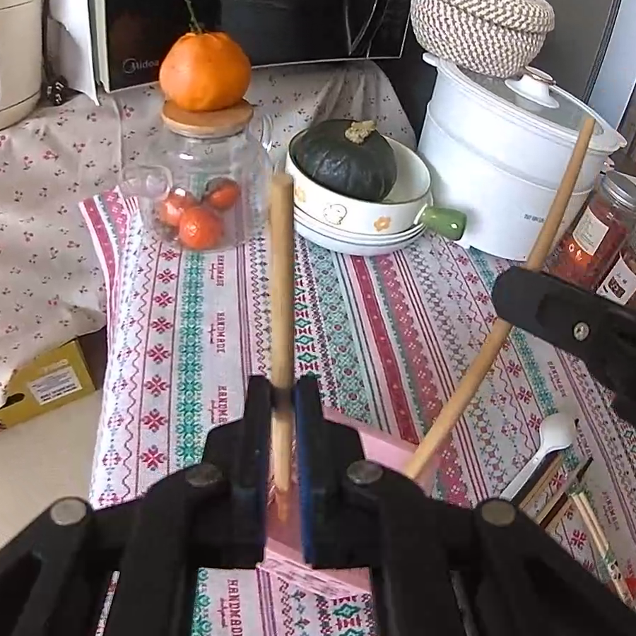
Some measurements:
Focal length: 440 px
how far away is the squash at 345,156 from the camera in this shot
Roughly 37.8 cm.
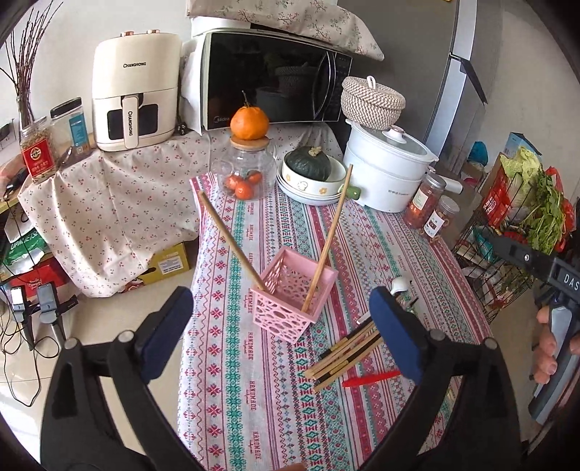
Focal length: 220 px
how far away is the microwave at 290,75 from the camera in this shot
Roughly 48.4 cm.
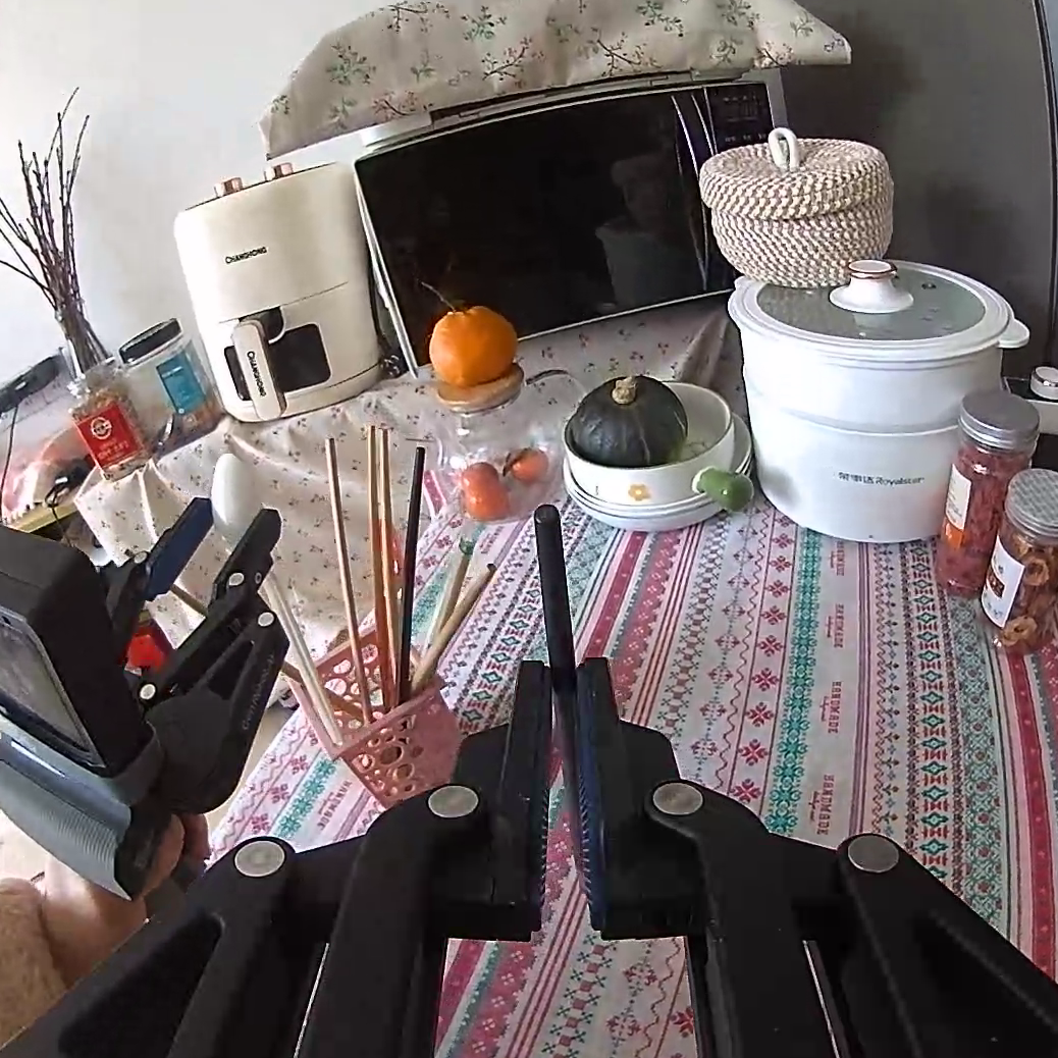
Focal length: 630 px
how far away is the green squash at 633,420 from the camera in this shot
Roughly 51.0 cm.
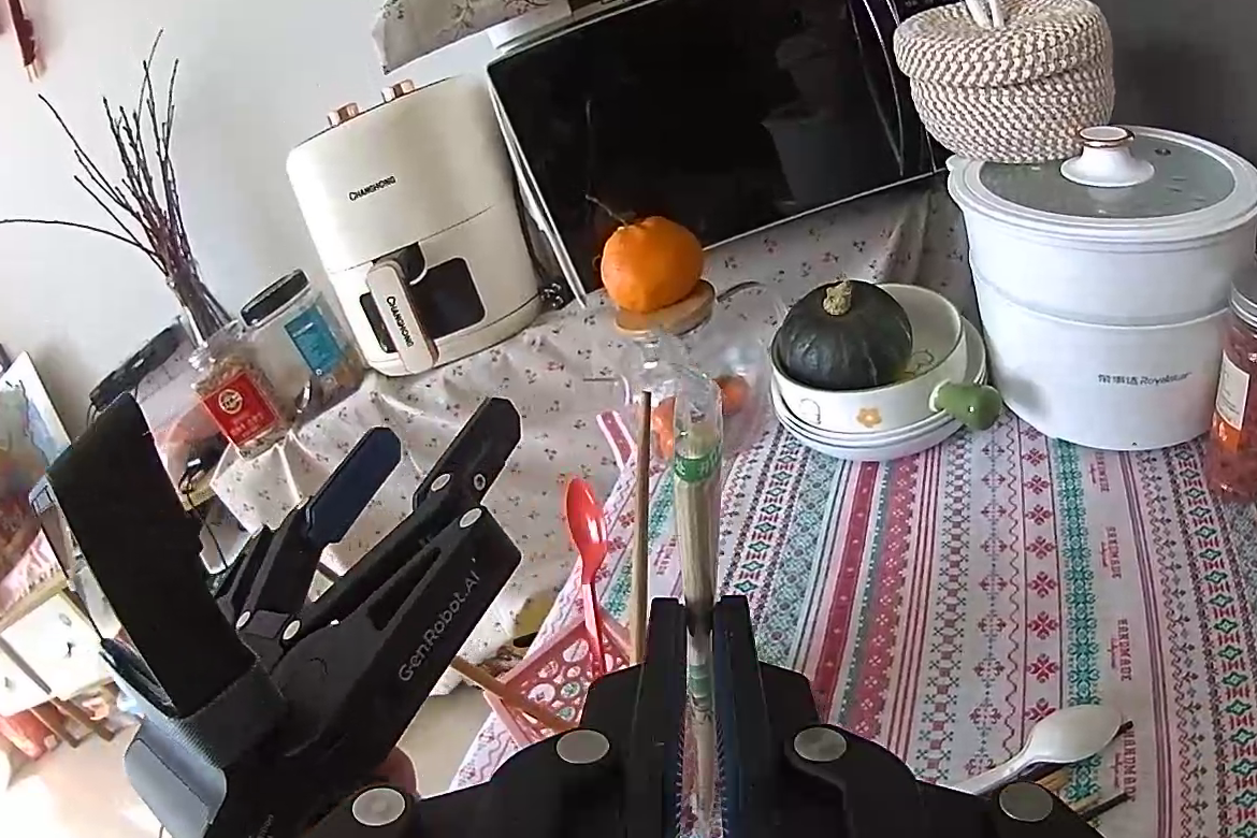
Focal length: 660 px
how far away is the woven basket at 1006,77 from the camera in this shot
Roughly 33.7 cm.
